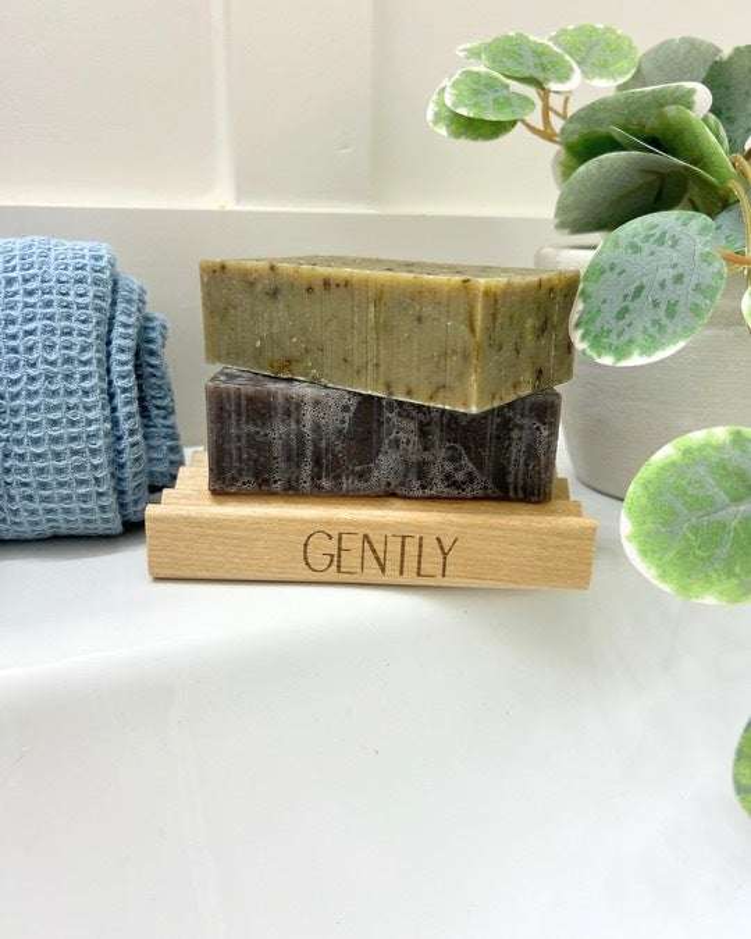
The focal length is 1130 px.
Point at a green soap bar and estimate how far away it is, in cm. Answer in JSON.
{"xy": [392, 327], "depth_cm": 28.2}
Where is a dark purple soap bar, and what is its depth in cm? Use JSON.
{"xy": [373, 443], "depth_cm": 29.6}
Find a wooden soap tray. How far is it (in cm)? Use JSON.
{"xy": [367, 539], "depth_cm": 29.3}
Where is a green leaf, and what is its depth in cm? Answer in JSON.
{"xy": [647, 288], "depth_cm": 26.3}
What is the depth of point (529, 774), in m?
0.291
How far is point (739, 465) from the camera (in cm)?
23.1
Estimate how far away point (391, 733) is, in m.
0.285
